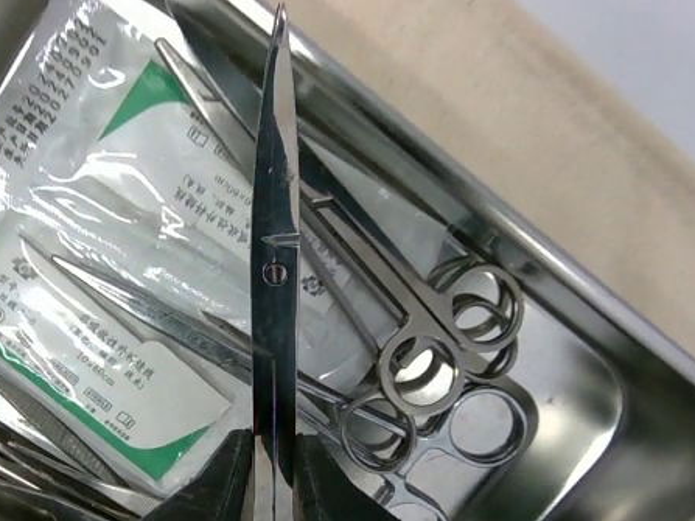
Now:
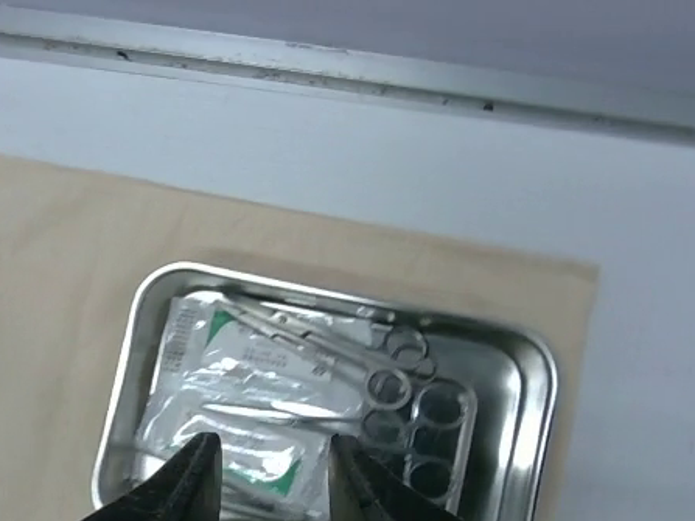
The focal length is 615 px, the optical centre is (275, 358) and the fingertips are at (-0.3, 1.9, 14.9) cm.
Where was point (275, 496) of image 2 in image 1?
[140, 475]
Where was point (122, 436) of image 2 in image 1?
out of view
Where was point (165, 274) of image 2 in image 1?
out of view
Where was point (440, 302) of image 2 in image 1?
[585, 253]
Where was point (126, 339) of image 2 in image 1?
out of view
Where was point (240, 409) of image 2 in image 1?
[132, 299]
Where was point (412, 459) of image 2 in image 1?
[398, 493]
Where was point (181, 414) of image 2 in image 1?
[0, 257]
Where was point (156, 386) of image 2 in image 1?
out of view
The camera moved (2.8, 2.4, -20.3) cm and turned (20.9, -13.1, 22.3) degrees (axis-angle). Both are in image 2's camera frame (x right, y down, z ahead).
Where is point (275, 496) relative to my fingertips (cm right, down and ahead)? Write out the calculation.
Match in image 1: (140, 475)
Lens distortion: small
With the camera's turn undone = (140, 475) rotated by (-20.9, 13.1, -22.3) degrees = (381, 751)
Parallax in y = 751 - 496 = 255 px
Pixels from centre = 751 - 358 = 393 px
Depth = (focal length * move down - pixels from centre * move ahead) / parallax = (615 * 2.4 - 393 * (-20.3)) / 255 = (1476 - (-7977.9)) / 255 = 9453.9 / 255 = 37.1 cm
Right of the camera = (x - centre x) * depth / focal length = (275 - 275) * 37.1 / 615 = 0.0 cm
Down from the camera = (y - centre y) * depth / focal length = (496 - 358) * 37.1 / 615 = 8.3 cm
From the fingertips = (right, down, depth) - fingertips = (0.0, 8.3, 37.1) - (-0.3, 1.9, 14.9) = (0.3, 6.4, 22.2) cm
Between the fingers? no
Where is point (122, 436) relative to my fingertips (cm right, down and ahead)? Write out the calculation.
Match in image 1: out of view, so can't triangulate
Estimated depth ≈ 38.5 cm
Right of the camera = (x - centre x) * depth / focal length = (122 - 275) * 38.5 / 615 = -9.6 cm
Down from the camera = (y - centre y) * depth / focal length = (436 - 358) * 38.5 / 615 = 4.9 cm
From the fingertips = (right, down, depth) - fingertips = (-9.6, 4.9, 38.5) - (-0.3, 1.9, 14.9) = (-9.3, 3.0, 23.6) cm
Between the fingers? no
